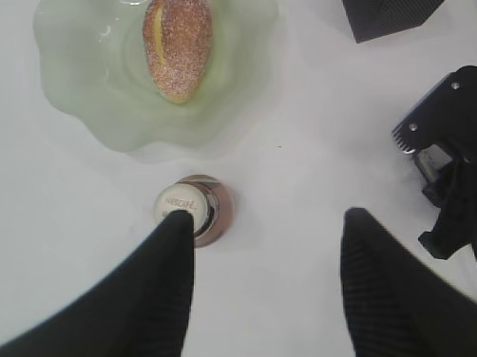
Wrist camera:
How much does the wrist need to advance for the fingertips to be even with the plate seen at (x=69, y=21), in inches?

About 13.5 in along the axis.

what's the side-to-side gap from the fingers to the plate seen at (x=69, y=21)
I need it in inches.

That's 7.2 in to the left.

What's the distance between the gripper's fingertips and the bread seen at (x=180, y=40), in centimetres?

Around 31.5 cm, I'd say.

